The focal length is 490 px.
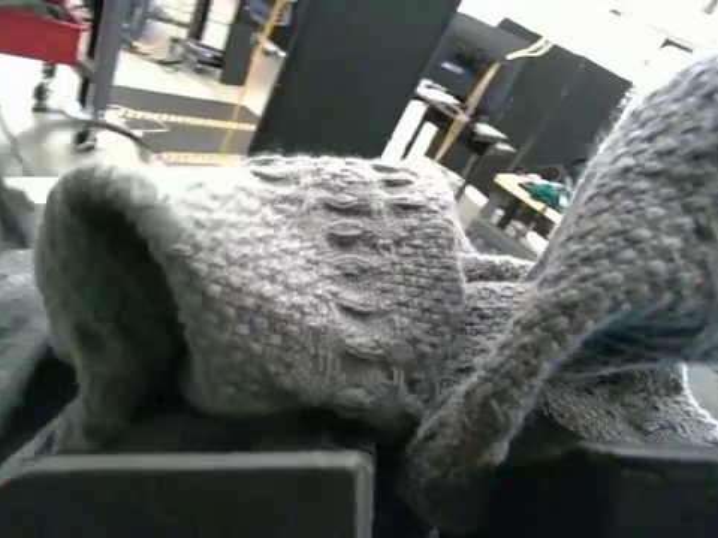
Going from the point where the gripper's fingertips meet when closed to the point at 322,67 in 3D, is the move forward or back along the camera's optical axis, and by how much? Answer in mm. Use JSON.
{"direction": "forward", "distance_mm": 1768}

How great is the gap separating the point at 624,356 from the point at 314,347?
0.047m

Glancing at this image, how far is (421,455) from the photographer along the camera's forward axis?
6.6cm

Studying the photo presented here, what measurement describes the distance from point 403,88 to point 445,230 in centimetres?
195.3

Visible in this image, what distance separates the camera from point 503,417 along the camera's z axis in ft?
0.208

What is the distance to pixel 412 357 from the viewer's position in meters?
0.070

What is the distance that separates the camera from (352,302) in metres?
0.071

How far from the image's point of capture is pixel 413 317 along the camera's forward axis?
0.072 m

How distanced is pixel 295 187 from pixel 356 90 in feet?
6.436

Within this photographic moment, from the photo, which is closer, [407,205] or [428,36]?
[407,205]

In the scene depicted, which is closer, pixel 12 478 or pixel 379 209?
pixel 12 478

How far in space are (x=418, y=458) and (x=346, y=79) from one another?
198.3 cm

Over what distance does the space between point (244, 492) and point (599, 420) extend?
0.060 m

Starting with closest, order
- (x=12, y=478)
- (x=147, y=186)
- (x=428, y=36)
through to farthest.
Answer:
(x=12, y=478), (x=147, y=186), (x=428, y=36)

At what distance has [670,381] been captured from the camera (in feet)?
0.260

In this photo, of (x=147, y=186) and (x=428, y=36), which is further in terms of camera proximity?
(x=428, y=36)

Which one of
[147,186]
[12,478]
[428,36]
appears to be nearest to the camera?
[12,478]

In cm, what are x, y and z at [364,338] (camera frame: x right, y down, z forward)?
(0.1, 1.0, 6.9)

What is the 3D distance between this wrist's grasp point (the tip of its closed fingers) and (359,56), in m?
1.923

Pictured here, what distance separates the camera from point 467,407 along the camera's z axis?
6.5 centimetres

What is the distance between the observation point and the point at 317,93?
76.02 inches

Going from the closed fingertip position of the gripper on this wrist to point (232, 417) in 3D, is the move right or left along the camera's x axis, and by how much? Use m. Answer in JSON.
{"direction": "left", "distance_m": 0.027}

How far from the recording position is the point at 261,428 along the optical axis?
0.219ft

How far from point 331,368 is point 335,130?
2029mm

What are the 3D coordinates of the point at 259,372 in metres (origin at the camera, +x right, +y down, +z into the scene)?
(-0.014, 0.014, 0.066)

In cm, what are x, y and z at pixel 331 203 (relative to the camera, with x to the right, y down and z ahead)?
(-0.4, -1.0, 7.6)

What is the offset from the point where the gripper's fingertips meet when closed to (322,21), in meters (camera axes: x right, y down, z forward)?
(-0.146, -0.938, 1.685)
